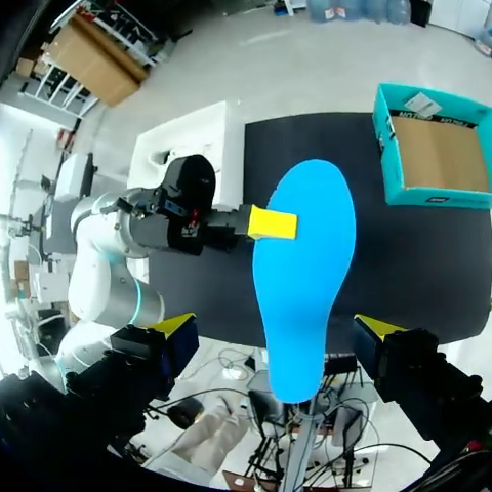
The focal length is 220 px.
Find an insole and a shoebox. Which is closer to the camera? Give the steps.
Insole: at (303, 277), depth ≈ 18.3 cm
Shoebox: at (444, 149), depth ≈ 46.2 cm
Compare the depths: 18.3 < 46.2
Answer: insole
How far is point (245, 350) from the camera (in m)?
1.411
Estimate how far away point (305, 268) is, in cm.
18.3
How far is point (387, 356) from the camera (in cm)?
6.7
